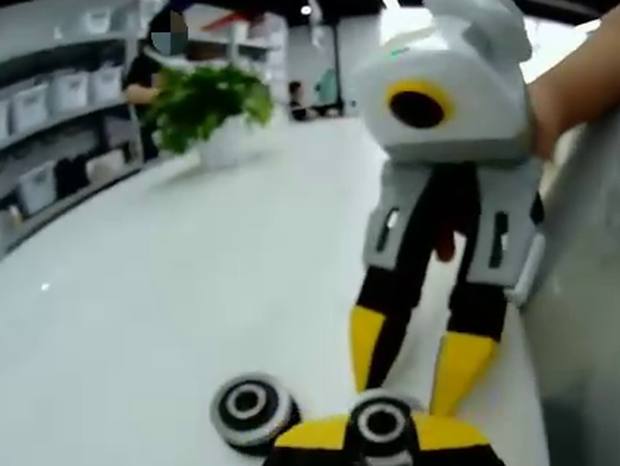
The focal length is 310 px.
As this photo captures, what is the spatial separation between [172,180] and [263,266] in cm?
63.1

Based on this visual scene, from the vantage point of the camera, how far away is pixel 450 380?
0.109 meters

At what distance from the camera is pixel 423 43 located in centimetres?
9.6

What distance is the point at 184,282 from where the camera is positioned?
0.936ft

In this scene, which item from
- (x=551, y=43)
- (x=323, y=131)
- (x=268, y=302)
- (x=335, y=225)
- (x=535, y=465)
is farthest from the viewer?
(x=551, y=43)

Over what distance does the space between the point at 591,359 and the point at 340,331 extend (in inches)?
6.73

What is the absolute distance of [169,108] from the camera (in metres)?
0.673

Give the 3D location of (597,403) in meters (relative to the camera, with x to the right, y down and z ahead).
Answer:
(0.167, 0.100, 0.105)

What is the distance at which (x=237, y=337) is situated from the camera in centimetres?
20.5

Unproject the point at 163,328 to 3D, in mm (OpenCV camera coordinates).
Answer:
(-121, 71, 226)

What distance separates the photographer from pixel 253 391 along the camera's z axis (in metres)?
0.136

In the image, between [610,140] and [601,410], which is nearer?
[601,410]

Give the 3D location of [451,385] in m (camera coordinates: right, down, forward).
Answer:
(0.057, 0.063, 0.108)

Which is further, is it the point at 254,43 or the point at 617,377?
the point at 254,43

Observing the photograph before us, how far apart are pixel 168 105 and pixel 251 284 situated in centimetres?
61.7

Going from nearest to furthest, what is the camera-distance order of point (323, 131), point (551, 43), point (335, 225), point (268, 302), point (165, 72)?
point (268, 302), point (335, 225), point (165, 72), point (323, 131), point (551, 43)

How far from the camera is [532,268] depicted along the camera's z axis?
0.105m

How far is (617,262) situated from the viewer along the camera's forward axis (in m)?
0.128

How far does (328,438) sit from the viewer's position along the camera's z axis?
8.2 cm

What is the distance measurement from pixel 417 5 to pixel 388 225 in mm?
5426

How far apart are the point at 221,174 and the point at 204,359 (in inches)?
23.11

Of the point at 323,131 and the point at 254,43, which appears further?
the point at 254,43

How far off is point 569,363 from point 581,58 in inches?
9.12
